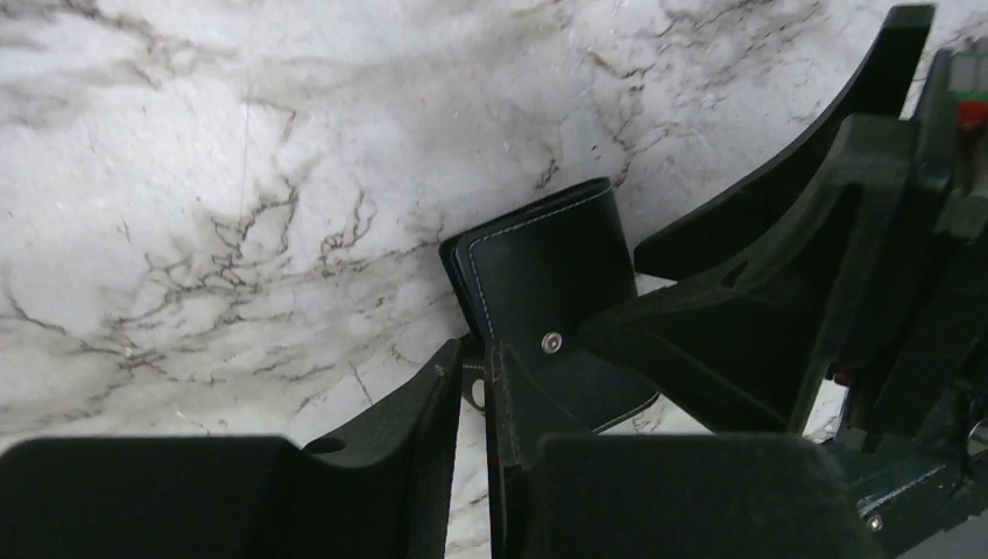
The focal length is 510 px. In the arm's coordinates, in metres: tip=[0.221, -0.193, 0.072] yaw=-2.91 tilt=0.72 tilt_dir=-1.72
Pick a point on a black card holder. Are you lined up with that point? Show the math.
Black card holder: pixel (540, 270)
Going straight down, the gripper lands at: (431, 299)
Error right in the image ≈ 0.039 m
Error up in the image ≈ 0.013 m
Image right, in the arm's axes = (cos(yaw), sin(yaw)) = (cos(-2.91), sin(-2.91)) = (-0.973, -0.230)
Image up, in the arm's axes = (-sin(yaw), cos(yaw)) = (0.230, -0.973)
Move = error right * image right + error up * image up = 0.039 * (-0.973, -0.230) + 0.013 * (0.230, -0.973) = (-0.035, -0.022) m
New position = tip + move = (0.221, -0.193) + (-0.035, -0.022) = (0.186, -0.215) m
Length of the move = sqrt((-0.035)^2 + (-0.022)^2) = 0.041 m
Lined up (within 0.02 m)? 0.041 >= 0.02, so no
